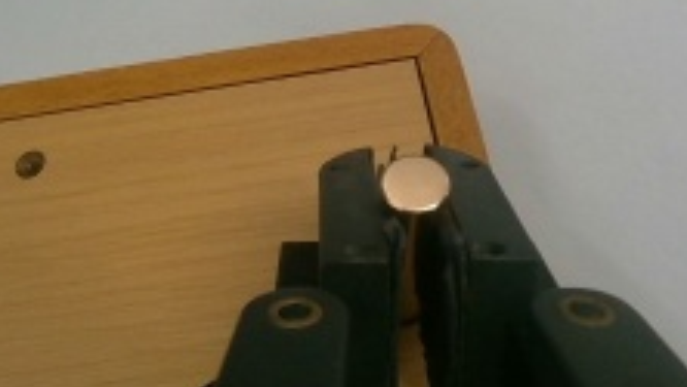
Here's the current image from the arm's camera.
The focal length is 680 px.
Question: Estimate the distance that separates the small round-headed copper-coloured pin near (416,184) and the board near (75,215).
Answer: 6.5 cm

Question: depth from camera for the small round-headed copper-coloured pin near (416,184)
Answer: 8.8 cm

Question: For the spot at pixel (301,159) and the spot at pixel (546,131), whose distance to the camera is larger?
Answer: The spot at pixel (546,131)

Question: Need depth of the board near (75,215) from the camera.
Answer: 11.9 cm

